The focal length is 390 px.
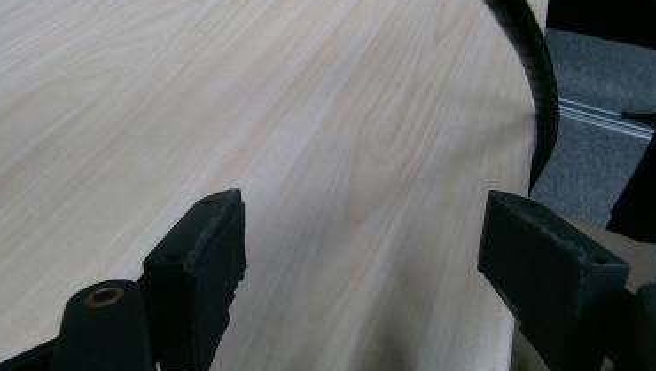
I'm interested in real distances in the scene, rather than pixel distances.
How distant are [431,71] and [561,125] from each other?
1092 mm

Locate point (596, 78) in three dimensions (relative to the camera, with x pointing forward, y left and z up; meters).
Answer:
(1.265, -0.888, 0.352)

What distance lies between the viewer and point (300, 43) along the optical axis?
24.7 cm

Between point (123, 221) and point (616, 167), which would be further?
point (616, 167)

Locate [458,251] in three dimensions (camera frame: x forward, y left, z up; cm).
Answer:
(15.7, -5.3, -2.7)

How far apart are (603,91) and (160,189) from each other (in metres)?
1.459

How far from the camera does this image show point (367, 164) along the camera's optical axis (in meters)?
0.184

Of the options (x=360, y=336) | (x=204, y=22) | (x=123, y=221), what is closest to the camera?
(x=360, y=336)

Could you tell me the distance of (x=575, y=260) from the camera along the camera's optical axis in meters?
0.070

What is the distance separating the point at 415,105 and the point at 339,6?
0.114 metres

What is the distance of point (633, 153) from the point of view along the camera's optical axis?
105.5 cm

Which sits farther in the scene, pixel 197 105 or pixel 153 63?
pixel 153 63

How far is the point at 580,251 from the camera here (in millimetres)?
71

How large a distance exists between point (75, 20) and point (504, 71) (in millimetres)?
279

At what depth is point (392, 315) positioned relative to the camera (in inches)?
5.48

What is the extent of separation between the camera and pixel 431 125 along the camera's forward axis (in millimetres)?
203

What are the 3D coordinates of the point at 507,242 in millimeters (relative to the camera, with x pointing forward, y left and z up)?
(91, -43, -14)

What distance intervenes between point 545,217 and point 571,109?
4.289 feet

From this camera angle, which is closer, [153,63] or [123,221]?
[123,221]

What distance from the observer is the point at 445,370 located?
128 mm

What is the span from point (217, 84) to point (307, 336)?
0.149m

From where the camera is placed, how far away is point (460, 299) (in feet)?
0.471

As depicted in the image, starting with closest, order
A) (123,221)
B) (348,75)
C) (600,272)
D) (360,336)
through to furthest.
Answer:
1. (600,272)
2. (360,336)
3. (123,221)
4. (348,75)
